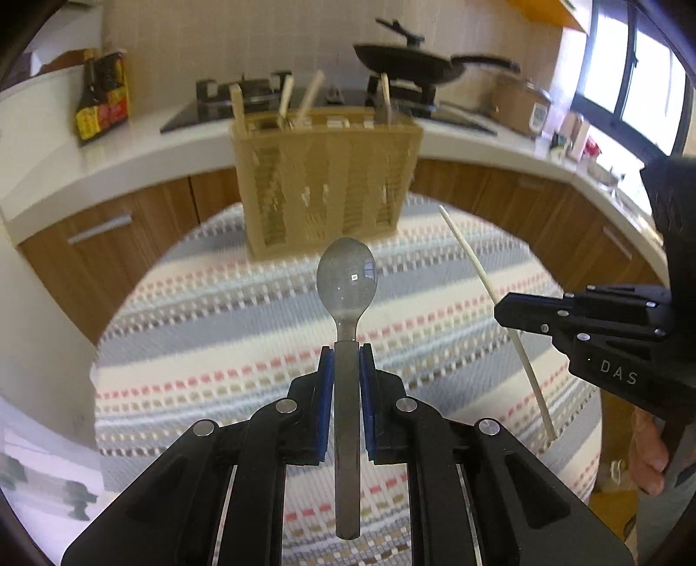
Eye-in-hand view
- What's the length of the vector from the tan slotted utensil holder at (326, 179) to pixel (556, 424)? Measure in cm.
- 34.2 cm
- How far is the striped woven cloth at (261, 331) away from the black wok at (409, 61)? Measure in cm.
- 64.4 cm
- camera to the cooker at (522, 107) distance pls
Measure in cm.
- 71.4 cm
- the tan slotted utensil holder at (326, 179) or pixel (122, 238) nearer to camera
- the tan slotted utensil holder at (326, 179)
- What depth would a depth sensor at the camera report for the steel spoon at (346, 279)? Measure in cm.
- 14.4 cm
